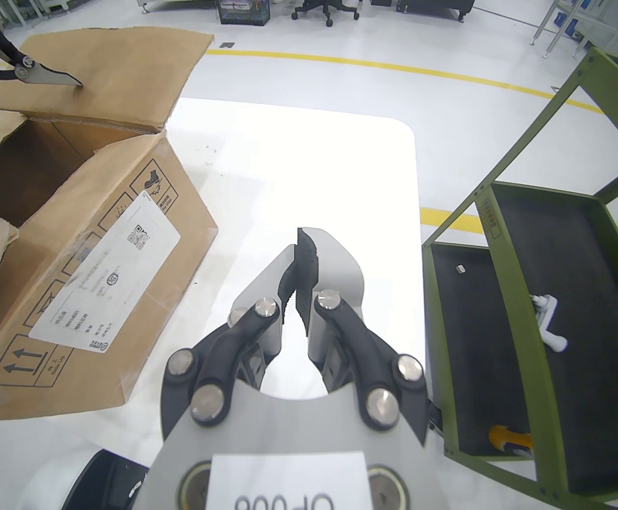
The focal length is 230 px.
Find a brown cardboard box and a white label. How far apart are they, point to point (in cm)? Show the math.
Brown cardboard box: at (99, 280), depth ≈ 17.7 cm
White label: at (91, 308), depth ≈ 17.4 cm
Offset in the image plane ≈ 2.3 cm
Depth offset = 17.7 − 17.4 = 0.3 cm
Total distance = √(offset in the image plane² + depth offset²) = √(2.3² + 0.3²) = 2.3 cm
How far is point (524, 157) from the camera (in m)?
1.29
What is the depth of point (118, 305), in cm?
20.0
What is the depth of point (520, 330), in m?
0.42
